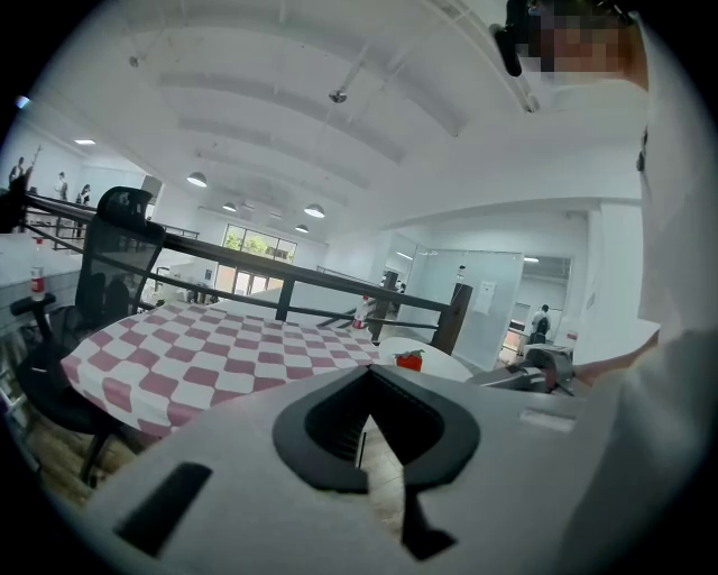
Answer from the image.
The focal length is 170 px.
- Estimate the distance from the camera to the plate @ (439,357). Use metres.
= 0.27
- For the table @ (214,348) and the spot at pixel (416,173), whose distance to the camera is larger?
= spot at pixel (416,173)
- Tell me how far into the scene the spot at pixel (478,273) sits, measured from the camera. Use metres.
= 3.56
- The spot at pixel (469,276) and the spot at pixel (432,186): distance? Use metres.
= 2.40
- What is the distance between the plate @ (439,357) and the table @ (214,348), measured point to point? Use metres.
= 0.66
